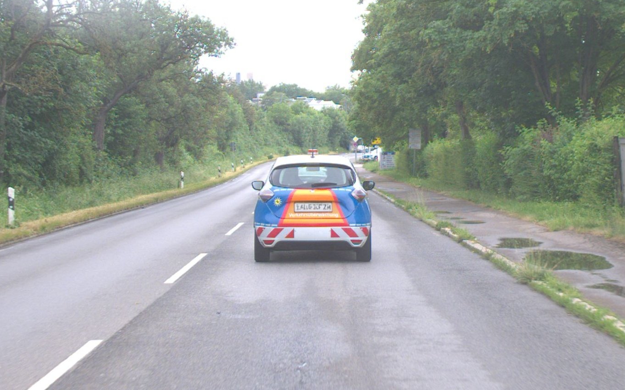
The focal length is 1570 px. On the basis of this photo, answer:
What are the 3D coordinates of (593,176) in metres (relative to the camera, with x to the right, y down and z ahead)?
(6.55, -0.43, 36.67)

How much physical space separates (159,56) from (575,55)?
2667 centimetres

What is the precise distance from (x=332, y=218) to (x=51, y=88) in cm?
3303

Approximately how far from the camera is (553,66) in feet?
161

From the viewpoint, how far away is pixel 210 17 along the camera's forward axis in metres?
72.1

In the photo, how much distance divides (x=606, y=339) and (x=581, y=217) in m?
20.8

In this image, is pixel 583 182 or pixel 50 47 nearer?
pixel 583 182

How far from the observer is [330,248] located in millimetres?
21611

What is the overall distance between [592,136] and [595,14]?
20.6 ft

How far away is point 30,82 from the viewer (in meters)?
52.8

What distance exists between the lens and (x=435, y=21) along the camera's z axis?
2047 inches

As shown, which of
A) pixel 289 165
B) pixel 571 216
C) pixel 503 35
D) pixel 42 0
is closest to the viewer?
pixel 289 165

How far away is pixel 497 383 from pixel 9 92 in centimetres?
4134

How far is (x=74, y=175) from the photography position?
194ft

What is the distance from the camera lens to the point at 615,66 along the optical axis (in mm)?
50993

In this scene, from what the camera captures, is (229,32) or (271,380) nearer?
(271,380)

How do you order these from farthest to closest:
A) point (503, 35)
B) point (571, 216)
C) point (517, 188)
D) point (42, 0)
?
point (517, 188)
point (42, 0)
point (503, 35)
point (571, 216)

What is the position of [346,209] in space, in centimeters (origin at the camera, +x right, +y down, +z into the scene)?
(47, 21, 2169)

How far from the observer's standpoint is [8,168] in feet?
166

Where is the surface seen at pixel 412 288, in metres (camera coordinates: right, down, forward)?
(1.23, 1.14, 19.29)

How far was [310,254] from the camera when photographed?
21.7 meters

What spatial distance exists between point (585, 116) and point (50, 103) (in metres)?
17.4

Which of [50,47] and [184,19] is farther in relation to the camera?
[184,19]
